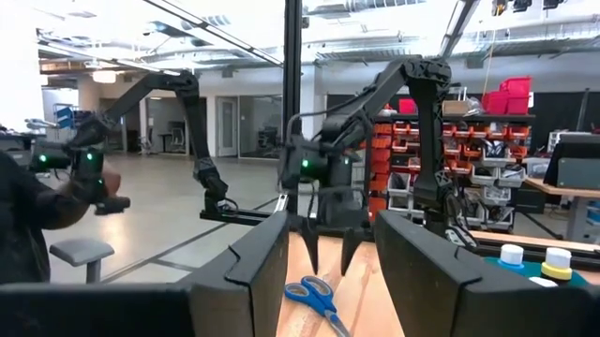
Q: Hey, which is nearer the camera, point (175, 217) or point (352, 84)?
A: point (175, 217)
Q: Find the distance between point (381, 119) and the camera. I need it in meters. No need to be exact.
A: 2.5
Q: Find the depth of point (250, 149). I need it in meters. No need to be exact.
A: 5.6
